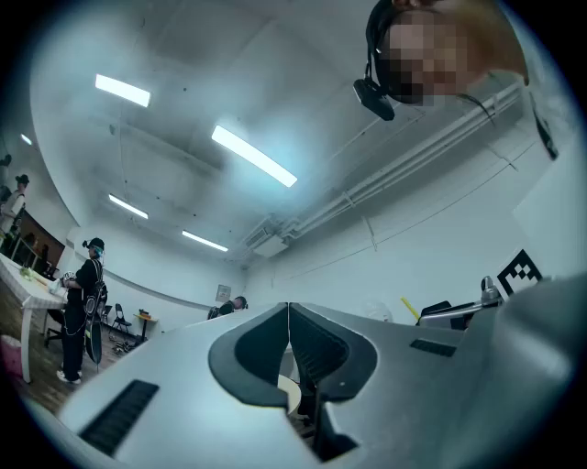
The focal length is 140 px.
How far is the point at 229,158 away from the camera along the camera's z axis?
2233mm

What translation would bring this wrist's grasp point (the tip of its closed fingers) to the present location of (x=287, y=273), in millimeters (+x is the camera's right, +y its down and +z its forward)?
(-144, 931, 3276)

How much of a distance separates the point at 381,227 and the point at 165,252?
225.31 inches

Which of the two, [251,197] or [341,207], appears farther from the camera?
[251,197]

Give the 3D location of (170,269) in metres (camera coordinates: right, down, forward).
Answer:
(-3.851, 1.116, 3.425)

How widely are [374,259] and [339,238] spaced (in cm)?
81.5

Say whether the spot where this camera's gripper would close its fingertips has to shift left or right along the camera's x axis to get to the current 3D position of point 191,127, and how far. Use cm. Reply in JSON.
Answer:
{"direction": "left", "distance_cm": 174.4}

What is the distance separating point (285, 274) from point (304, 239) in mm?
1014

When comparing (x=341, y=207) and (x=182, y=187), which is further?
(x=182, y=187)

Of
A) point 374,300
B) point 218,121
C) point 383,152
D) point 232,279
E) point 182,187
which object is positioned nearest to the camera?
point 374,300

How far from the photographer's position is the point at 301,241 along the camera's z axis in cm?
346.7

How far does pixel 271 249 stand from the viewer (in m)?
3.55

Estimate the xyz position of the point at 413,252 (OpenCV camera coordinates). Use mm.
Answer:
(1620, 244, 1512)

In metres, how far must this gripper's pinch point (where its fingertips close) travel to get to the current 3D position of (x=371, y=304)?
1.82

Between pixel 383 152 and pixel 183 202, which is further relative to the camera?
pixel 183 202

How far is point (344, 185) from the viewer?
275.9cm

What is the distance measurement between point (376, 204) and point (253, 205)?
8.035 ft

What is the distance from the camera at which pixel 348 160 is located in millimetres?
2335

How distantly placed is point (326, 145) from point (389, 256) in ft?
6.89

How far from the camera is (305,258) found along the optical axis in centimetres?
309.8

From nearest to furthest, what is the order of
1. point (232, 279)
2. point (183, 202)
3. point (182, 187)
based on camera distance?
point (182, 187)
point (183, 202)
point (232, 279)

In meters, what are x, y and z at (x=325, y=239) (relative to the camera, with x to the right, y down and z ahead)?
(0.682, 0.111, 2.880)

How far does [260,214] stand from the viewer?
3.34m

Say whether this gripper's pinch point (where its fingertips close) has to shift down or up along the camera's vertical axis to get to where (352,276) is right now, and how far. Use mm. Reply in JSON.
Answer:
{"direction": "down", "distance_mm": 631}

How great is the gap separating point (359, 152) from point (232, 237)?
3.98 meters

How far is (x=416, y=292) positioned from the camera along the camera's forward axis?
129.6cm

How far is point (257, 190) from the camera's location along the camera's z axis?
2.88 m
